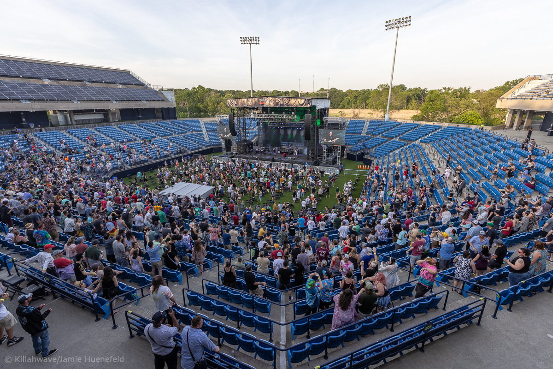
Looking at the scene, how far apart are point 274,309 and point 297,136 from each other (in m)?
30.8

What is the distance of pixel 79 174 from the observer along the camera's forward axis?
2344 cm

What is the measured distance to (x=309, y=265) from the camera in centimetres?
746

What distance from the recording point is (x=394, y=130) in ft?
119

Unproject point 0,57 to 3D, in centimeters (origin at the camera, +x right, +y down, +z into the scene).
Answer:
(-3557, -1637, 3275)

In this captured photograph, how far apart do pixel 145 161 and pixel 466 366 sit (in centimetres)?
3069

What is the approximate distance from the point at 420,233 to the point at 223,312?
5913 millimetres

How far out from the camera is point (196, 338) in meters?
3.85

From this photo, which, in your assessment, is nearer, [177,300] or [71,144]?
[177,300]

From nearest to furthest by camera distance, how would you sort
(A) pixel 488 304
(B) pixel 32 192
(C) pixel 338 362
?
(C) pixel 338 362
(A) pixel 488 304
(B) pixel 32 192

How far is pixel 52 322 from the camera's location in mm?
5516

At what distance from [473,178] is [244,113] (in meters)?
24.1

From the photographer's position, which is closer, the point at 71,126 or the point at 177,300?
the point at 177,300

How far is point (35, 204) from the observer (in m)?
11.3

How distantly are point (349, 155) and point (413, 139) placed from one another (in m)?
8.03

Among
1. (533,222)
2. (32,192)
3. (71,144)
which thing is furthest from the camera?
(71,144)

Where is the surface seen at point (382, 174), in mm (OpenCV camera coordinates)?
(8961, -836, 21422)

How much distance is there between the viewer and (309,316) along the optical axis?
200 inches

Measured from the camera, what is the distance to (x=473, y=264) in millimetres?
6230

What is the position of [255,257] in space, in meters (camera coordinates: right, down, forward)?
(-0.71, 2.41, 8.38)

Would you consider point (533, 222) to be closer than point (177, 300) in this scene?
No

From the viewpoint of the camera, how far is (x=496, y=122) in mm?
41969

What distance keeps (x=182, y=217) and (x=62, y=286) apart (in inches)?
245
